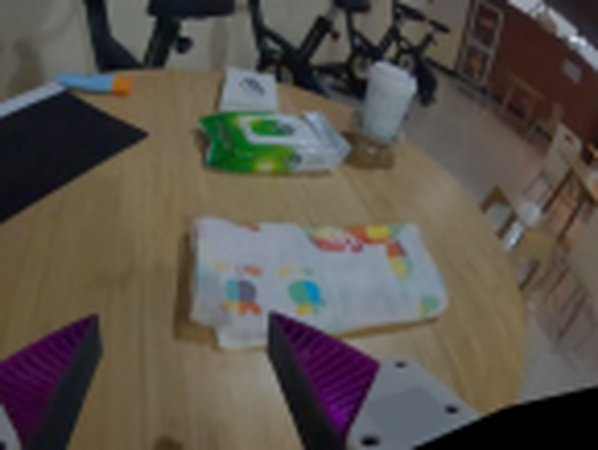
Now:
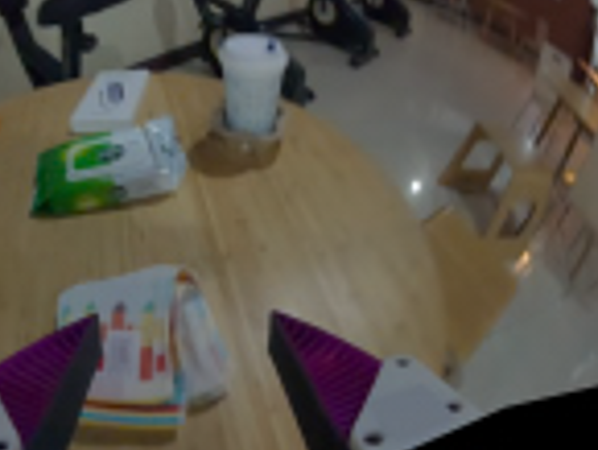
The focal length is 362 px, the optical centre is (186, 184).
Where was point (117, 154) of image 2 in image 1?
[289, 130]
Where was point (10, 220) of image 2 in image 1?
[180, 169]
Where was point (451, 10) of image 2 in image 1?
[472, 86]
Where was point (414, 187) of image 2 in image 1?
hidden
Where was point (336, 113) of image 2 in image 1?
hidden
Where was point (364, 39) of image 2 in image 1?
hidden
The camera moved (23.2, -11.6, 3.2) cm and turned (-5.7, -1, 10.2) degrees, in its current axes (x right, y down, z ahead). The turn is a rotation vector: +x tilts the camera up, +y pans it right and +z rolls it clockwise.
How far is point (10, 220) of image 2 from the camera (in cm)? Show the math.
In image 1: (180, 169)
Lens distortion: too large to triangulate
Depth by eye ≈ 44.7 cm
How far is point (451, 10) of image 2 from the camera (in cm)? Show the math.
In image 1: (472, 86)
Lens distortion: too large to triangulate
Depth by eye ≈ 472.1 cm
